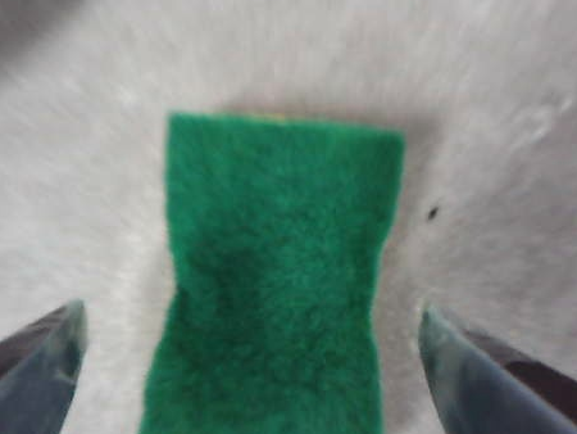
What's the camera's distance to the point at (208, 130)? Report lengths in m.
0.165 m

If I drew a straight line from the cloth at pixel (276, 328) to the point at (348, 397), how long would it be? Report lengths in m.
0.027 m

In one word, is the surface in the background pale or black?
Pale

What depth does the camera see the cloth at pixel (276, 328) at? Report lengths in m.
0.162 m

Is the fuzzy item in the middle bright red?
No, the fuzzy item in the middle is green.

Tell me the distance from the camera to the point at (236, 145). Report lengths in m.
0.164 m

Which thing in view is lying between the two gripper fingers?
the fuzzy green piece

